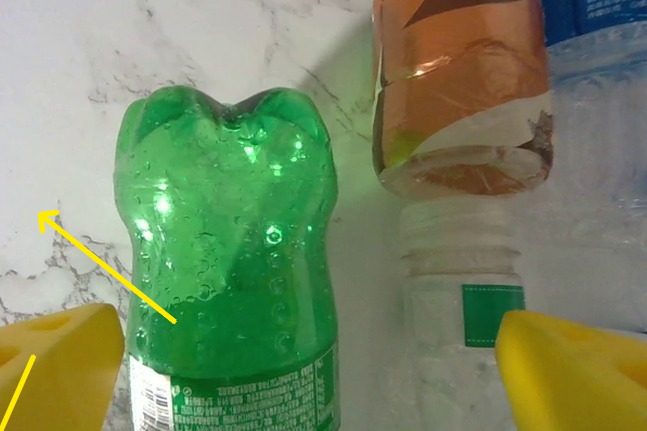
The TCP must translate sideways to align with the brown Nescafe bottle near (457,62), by 0.043 m right.
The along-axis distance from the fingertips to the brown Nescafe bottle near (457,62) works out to 0.055 m.
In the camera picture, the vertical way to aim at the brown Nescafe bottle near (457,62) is up.
